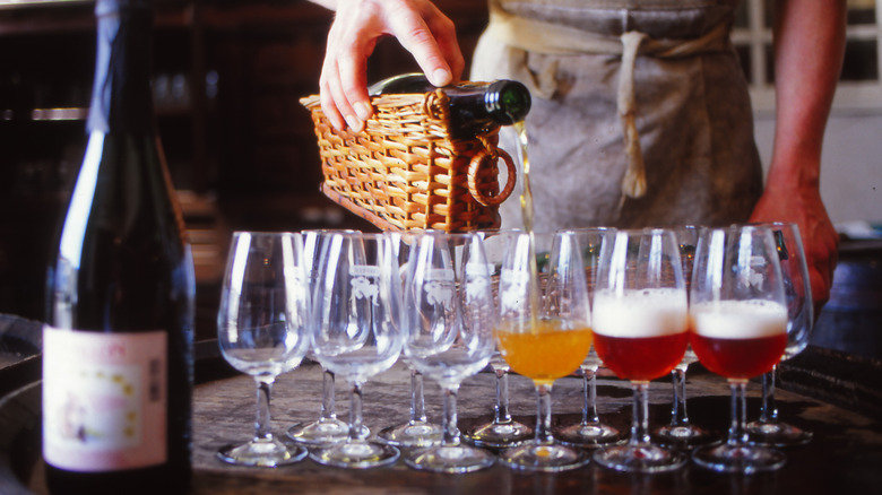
Prompt: How much jaw opening does the wicker basket require, in centimeters? Just the number.
Response: 10.9

Prompt: Planning a pinch grasp: is the bottle label narrower than the 10 cm finger gap? Write 1 for yes and 0 for no.
Response: 1

Prompt: The amber beer in glass near (544, 335) — real length, in centimeters? Just the number.
Response: 15.9

Prompt: The amber beer in glass near (544, 335): how wide, in centimeters? Just the number.
Response: 6.3

Prompt: distance from the wine bottle near (468, 101) to the wicker basket near (412, 166), in centimeters? Just the number.
Response: 7.4

